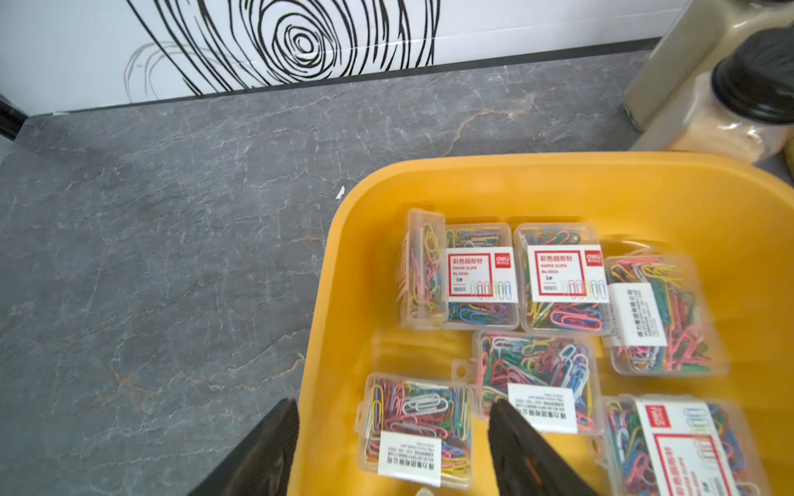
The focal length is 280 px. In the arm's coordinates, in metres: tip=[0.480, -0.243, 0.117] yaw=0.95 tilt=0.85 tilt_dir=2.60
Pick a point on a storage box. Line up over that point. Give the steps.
Storage box: pixel (326, 275)
Where the gripper would land: (408, 389)
Error right in the picture ≈ -0.041 m
Error up in the picture ≈ 0.058 m
Picture right, in the arm's axes = (cos(yaw), sin(yaw)) = (cos(0.95), sin(0.95)) = (0.582, 0.813)
Picture up, in the arm's axes = (-sin(yaw), cos(yaw)) = (-0.813, 0.582)
Move = error right * picture right + error up * picture up = -0.041 * (0.582, 0.813) + 0.058 * (-0.813, 0.582) = (-0.071, 0.000) m
Goal = tip + move = (0.480, -0.243) + (-0.071, 0.000) = (0.409, -0.243) m
Distance to move = sqrt((-0.071)^2 + 0.000^2) = 0.071 m
Lined up already (within 0.02 m)? 0.071 >= 0.02, so no
